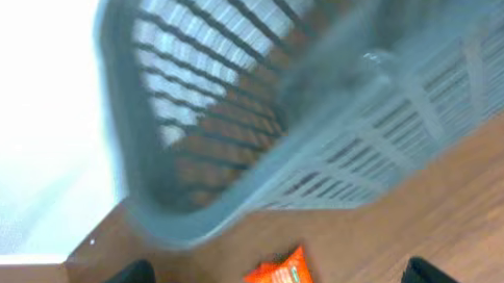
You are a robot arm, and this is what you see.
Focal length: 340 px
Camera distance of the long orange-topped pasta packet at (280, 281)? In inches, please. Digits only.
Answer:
16.5
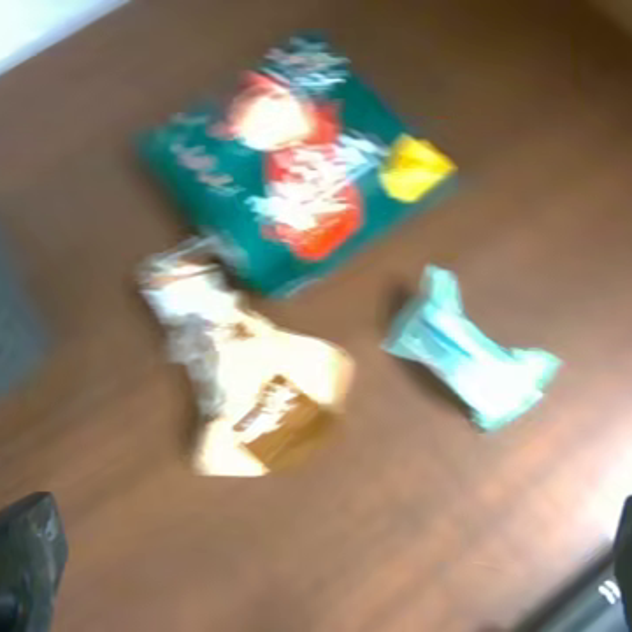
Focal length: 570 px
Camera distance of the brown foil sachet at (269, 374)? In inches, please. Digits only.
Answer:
17.9
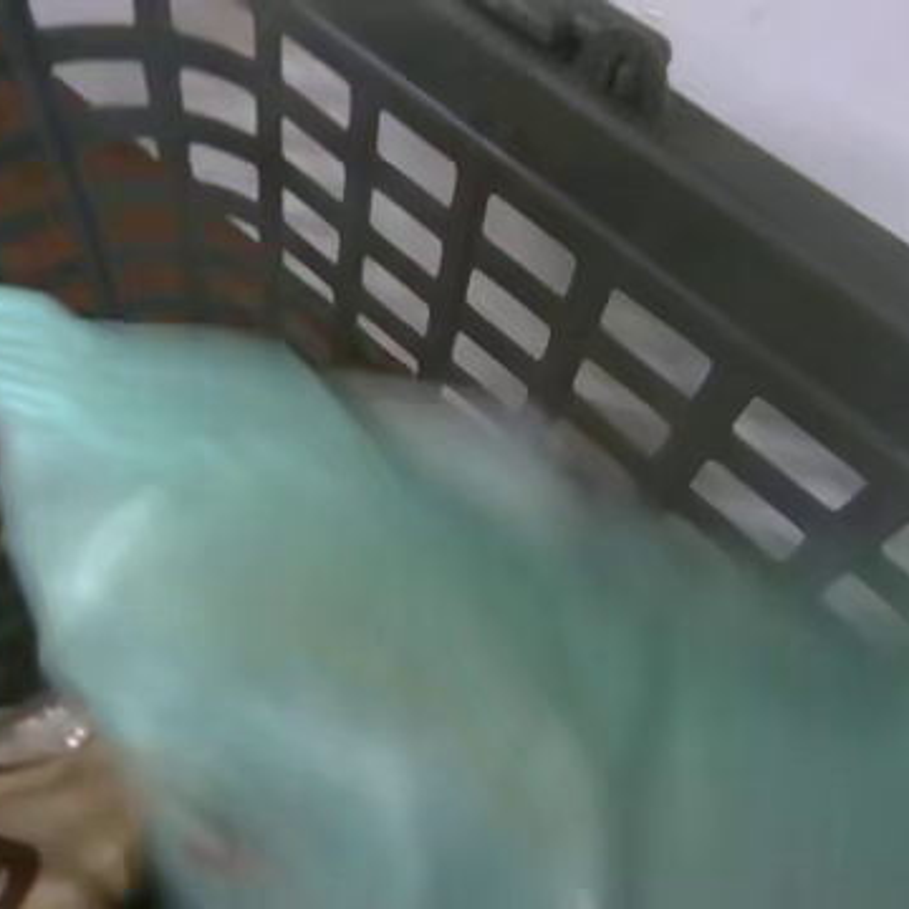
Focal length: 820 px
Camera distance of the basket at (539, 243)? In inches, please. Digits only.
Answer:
6.9
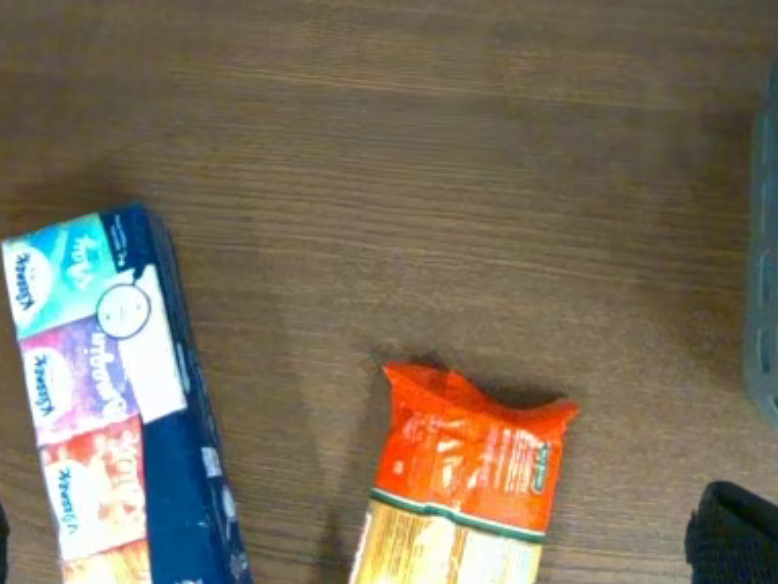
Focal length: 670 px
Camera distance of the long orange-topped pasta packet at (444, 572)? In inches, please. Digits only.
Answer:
11.8
